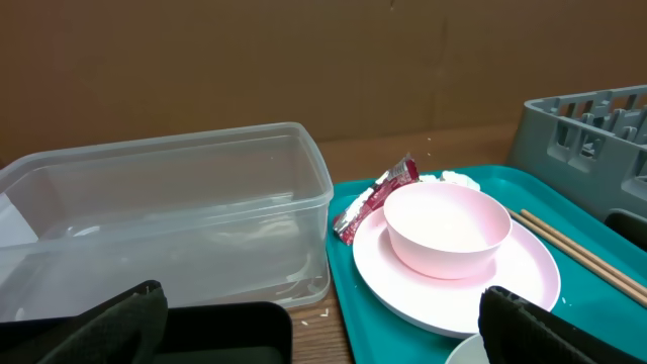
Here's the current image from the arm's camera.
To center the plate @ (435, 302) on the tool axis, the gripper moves 97 mm to the right and 147 mm down.
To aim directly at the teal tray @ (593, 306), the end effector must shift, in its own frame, down.
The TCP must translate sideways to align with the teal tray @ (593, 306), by 234 mm to the right.
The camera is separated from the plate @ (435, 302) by 284 mm.
